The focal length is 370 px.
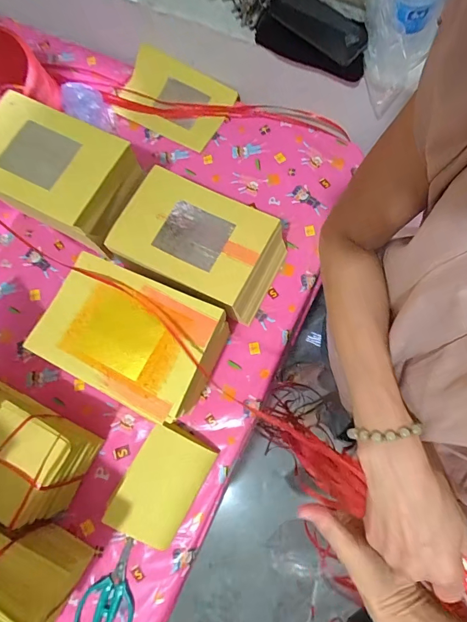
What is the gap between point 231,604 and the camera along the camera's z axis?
1.166m

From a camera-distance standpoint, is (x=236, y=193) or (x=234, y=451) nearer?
(x=234, y=451)

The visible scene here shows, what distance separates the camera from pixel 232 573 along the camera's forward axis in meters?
1.203

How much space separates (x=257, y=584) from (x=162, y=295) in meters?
1.139

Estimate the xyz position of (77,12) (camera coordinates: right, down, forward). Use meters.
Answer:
(-0.371, -0.714, 0.905)

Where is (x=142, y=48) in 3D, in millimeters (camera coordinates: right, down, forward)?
(-186, -540, 772)

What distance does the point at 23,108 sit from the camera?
61.0 centimetres

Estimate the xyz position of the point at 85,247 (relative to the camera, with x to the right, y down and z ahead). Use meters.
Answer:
(-0.284, -0.122, 0.725)

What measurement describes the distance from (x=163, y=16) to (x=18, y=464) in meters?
0.820

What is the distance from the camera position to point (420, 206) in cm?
29.9

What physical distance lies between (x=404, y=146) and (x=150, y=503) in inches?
22.33

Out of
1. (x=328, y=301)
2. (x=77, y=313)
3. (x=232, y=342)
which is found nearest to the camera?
(x=328, y=301)

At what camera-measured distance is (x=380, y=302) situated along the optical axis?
0.338 meters

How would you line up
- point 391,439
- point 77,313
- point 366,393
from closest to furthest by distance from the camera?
point 391,439 → point 366,393 → point 77,313

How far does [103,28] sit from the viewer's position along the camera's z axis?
91.8 cm

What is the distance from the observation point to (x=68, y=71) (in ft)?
2.761

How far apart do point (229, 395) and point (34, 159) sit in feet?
1.592

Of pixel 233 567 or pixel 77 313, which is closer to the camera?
pixel 77 313

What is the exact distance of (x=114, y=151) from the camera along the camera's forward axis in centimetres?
55.8

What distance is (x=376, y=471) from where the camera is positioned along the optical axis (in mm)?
291

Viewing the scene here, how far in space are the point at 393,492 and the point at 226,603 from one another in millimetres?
1190

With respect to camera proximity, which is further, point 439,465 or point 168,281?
point 168,281

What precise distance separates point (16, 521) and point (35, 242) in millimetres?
494
